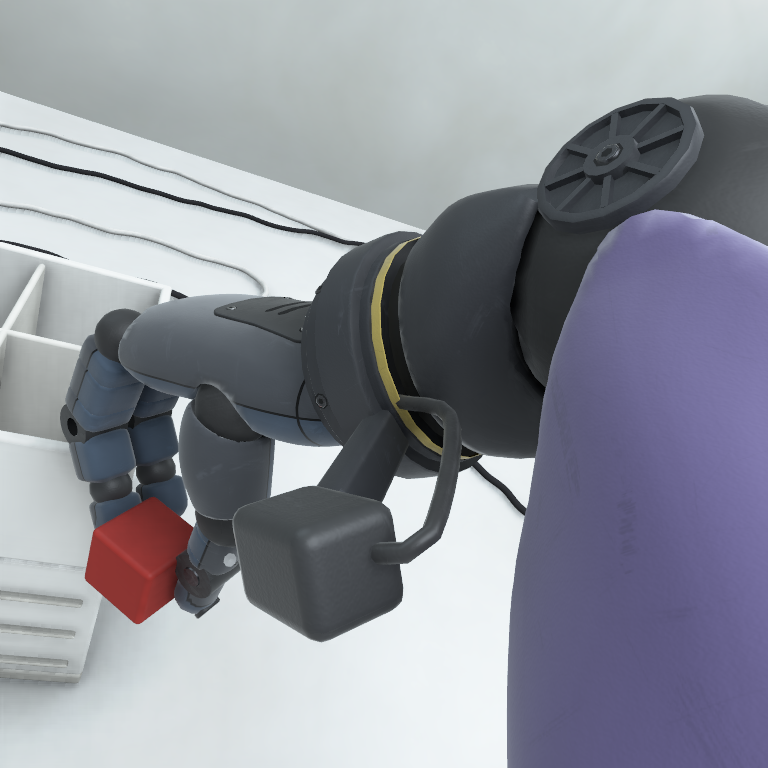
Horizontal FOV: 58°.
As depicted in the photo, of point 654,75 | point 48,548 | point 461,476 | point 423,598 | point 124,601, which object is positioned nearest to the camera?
point 124,601

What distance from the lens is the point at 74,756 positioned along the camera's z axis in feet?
1.123

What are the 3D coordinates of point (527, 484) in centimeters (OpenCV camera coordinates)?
(14.6, 10.2, 70.7)

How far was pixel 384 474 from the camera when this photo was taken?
5.69 inches

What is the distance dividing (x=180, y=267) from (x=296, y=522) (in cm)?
76.2

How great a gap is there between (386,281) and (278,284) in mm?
728

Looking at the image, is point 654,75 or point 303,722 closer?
point 303,722

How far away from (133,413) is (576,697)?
208 millimetres

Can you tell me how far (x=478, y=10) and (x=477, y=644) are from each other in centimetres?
123.1

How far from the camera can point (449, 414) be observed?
0.137m

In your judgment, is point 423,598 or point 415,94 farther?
point 415,94

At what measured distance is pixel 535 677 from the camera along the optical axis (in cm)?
8.6

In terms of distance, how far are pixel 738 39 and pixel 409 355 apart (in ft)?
5.381

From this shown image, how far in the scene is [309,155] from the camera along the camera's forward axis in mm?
1432

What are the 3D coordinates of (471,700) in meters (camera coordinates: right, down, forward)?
(0.058, 0.210, 0.460)

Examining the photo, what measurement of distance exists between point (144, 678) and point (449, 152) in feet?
4.261

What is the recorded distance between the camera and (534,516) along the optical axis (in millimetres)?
103

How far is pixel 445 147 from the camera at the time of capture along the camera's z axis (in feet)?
4.815

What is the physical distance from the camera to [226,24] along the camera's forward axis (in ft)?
4.185

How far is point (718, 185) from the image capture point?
0.110 metres

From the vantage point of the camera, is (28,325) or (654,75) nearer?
(28,325)

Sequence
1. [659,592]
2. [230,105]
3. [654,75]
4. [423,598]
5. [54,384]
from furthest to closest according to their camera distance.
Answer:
[654,75] > [230,105] > [423,598] > [54,384] > [659,592]

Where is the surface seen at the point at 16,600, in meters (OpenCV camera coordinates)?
(-0.172, 0.101, 0.325)
